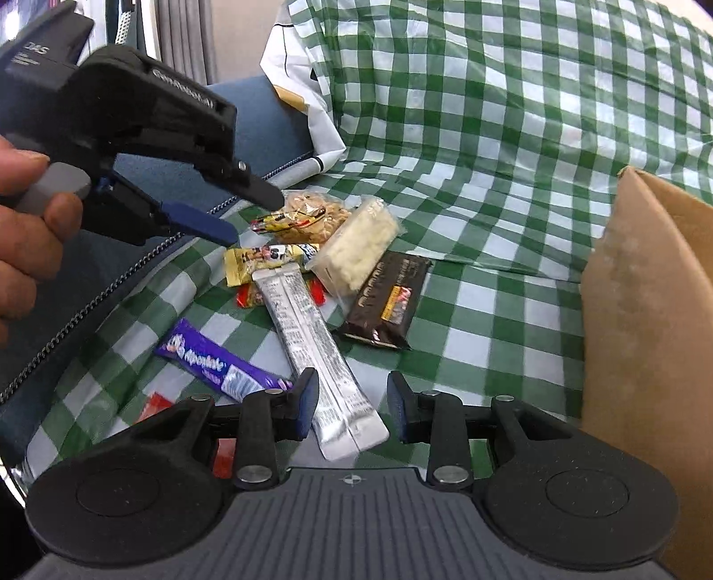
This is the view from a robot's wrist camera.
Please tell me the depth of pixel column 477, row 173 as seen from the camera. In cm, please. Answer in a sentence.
The estimated depth of pixel column 477, row 173 from the camera is 45.4 cm.

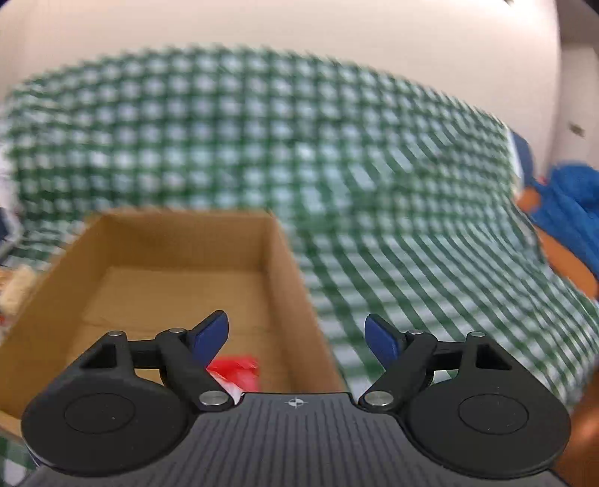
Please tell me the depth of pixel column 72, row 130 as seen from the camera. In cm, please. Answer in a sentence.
The estimated depth of pixel column 72, row 130 from the camera is 43.9 cm.

